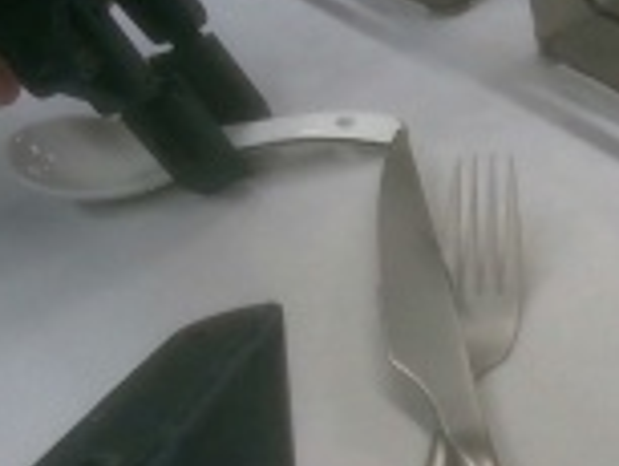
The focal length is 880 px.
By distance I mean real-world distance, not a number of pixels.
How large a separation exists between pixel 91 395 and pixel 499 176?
0.138m

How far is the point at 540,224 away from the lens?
0.852ft

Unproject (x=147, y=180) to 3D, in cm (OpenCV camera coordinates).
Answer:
(-5.2, -1.7, 32.1)

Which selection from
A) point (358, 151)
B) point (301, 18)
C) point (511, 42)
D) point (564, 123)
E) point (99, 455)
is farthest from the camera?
point (301, 18)

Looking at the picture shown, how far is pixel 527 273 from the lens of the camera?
0.248 m

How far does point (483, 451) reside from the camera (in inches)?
7.98

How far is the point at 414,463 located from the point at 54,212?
6.97 inches

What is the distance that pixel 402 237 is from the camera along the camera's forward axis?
10.03 inches

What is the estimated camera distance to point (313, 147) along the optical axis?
0.321 meters

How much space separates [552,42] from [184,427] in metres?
0.265

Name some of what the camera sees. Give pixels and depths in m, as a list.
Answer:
- spoon (99, 156): 0.331 m
- knife (438, 358): 0.225 m

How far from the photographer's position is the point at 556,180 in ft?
0.893

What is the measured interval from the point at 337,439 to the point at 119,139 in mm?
152

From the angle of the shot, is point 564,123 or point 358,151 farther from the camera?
point 358,151

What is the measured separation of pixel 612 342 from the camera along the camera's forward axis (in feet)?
0.722

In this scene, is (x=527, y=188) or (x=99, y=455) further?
(x=527, y=188)

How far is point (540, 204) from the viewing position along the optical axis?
0.266m

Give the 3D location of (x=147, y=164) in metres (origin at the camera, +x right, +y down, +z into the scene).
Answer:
(-0.053, -0.023, 0.324)
